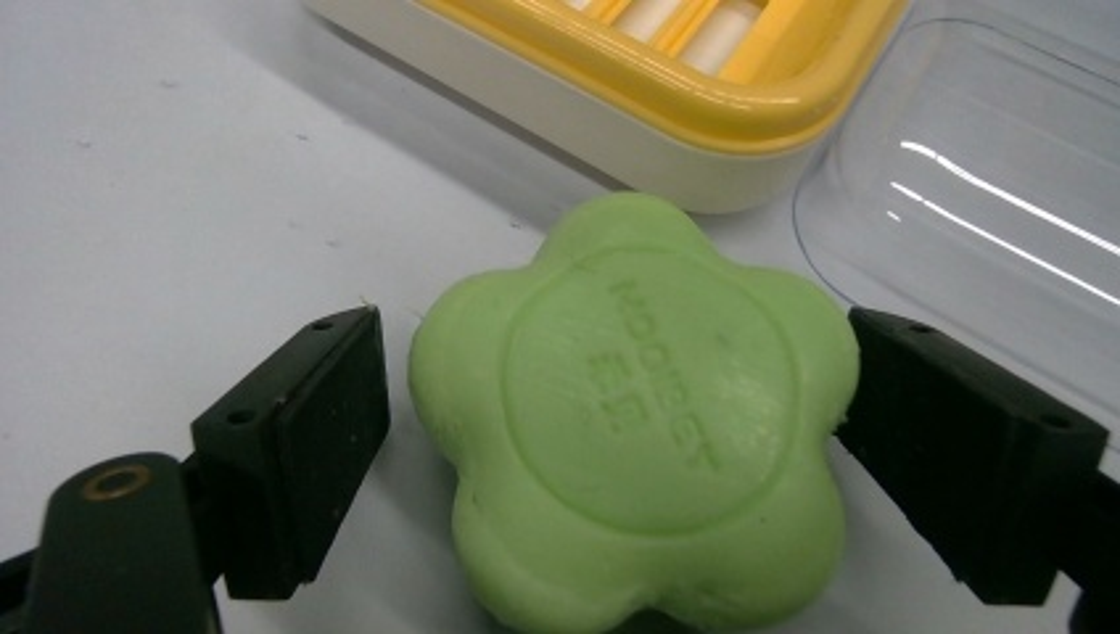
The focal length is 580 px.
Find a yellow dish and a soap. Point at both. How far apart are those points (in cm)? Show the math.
Yellow dish: pixel (635, 80), depth ~ 9.4 cm
Soap: pixel (635, 423), depth ~ 7.1 cm
Gap across the image ~ 5.2 cm
Depth gap = 9.4 - 7.1 = 2.3 cm
Straight-line distance = sqrt(gap across the image**2 + depth gap**2) = sqrt(5.2**2 + 2.3**2) = 5.7 cm
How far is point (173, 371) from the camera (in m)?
0.108
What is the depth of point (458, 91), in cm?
12.4
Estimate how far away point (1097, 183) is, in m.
0.131
